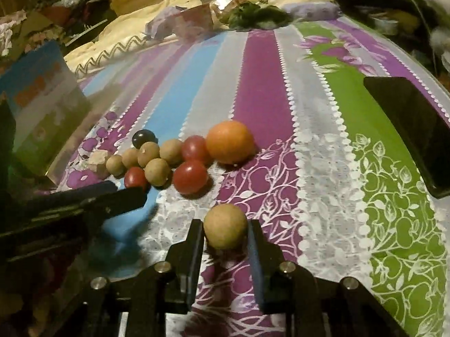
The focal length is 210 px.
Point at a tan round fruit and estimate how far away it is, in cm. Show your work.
Location: (226, 226)
Edges: (221, 203), (231, 250)
Apparent size = √((231 − 221)² + (250 − 203)²) = 48 px
Physical size ≈ 2.7 cm
Depth = focal length × physical size / apparent size = 210 × 2.7 / 48 = 11.8 cm
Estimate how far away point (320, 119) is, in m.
0.18
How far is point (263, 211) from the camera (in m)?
0.14
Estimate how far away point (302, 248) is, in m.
0.12
